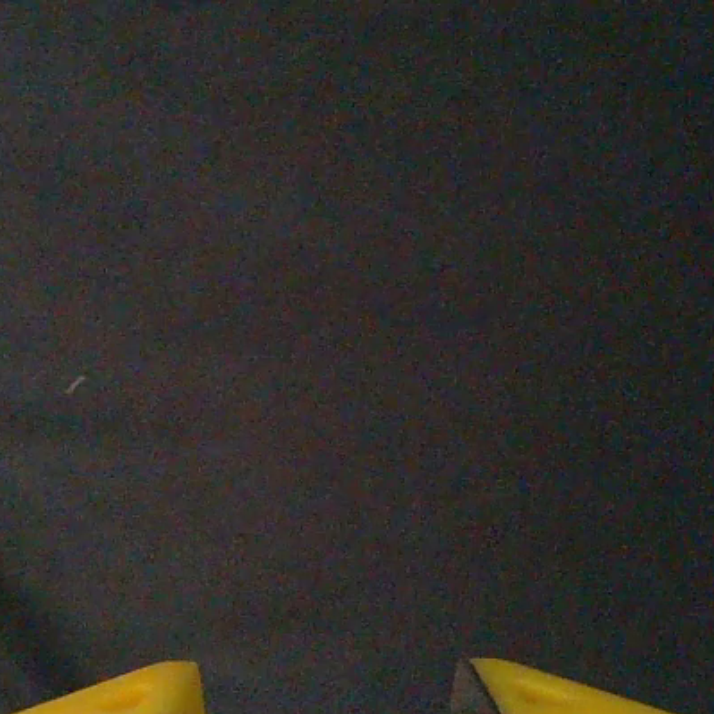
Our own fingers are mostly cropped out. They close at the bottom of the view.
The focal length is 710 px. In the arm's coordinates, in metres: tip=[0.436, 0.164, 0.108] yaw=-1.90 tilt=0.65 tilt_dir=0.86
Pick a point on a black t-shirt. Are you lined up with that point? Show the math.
Black t-shirt: pixel (315, 349)
Going straight down, the gripper lands at: (543, 510)
Gap right in the picture ≈ -0.063 m
Gap up in the picture ≈ 0.035 m
Picture right, in the arm's axes = (cos(yaw), sin(yaw)) = (cos(-1.90), sin(-1.90)) = (-0.323, -0.946)
Picture up, in the arm's axes = (-sin(yaw), cos(yaw)) = (0.946, -0.323)
Move = gap right × picture right + gap up × picture up = -0.063 × (-0.323, -0.946) + 0.035 × (0.946, -0.323) = (0.053, 0.048) m
Target = tip + move = (0.436, 0.164) + (0.053, 0.048) = (0.489, 0.212) m
Distance to move = √(0.053² + 0.048²) = 0.072 m
Lined up (within 0.02 m)? 0.072 ≥ 0.02, so no
